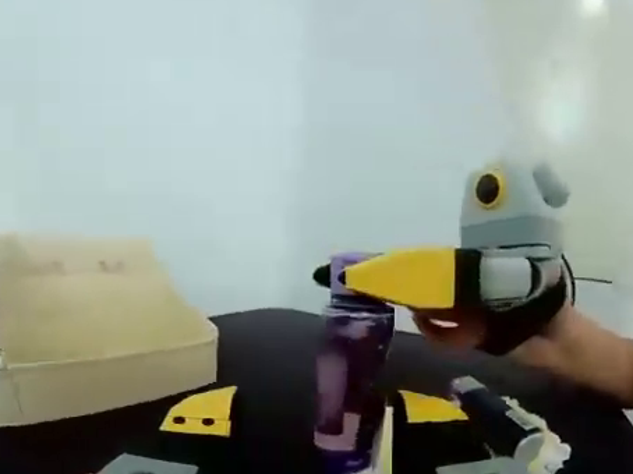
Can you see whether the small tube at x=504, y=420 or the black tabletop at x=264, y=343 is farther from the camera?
The black tabletop
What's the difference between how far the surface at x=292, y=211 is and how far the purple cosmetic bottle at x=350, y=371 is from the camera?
59.8 cm
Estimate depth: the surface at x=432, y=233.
54.8 cm
